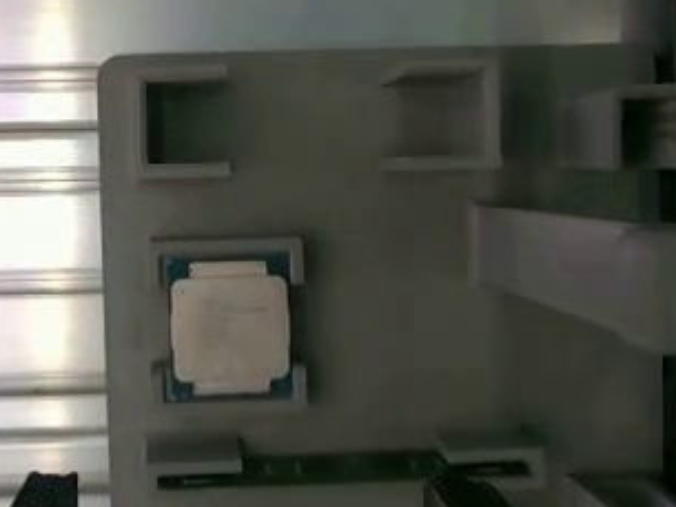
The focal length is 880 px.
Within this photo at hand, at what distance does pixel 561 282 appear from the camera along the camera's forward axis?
0.906 feet

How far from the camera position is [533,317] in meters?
0.36

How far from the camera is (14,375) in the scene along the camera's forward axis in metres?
0.33

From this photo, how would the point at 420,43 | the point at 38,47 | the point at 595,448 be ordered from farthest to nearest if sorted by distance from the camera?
the point at 595,448
the point at 420,43
the point at 38,47

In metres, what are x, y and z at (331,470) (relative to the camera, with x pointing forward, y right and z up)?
(0.343, -0.004, -0.081)

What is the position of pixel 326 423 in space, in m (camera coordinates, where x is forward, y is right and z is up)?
(0.349, -0.005, -0.065)

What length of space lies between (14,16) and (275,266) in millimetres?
138

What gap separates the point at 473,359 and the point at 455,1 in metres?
0.14

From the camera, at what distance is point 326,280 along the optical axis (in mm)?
343

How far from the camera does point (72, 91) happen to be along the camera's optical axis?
32.4 cm

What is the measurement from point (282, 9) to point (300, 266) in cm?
9.9

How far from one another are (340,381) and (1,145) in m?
0.16

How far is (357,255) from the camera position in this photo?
34.4cm

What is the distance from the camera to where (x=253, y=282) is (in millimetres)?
323

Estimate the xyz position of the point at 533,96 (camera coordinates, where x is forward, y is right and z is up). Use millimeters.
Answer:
(350, 74, 61)

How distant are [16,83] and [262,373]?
0.14 m

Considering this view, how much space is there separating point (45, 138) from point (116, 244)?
50 mm

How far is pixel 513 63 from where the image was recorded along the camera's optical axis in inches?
13.66

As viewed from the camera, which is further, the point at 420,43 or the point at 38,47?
the point at 420,43

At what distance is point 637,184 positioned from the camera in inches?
14.25

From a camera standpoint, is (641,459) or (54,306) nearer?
(54,306)

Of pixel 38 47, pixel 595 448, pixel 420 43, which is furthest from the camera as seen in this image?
pixel 595 448

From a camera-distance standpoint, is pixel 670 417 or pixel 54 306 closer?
pixel 54 306
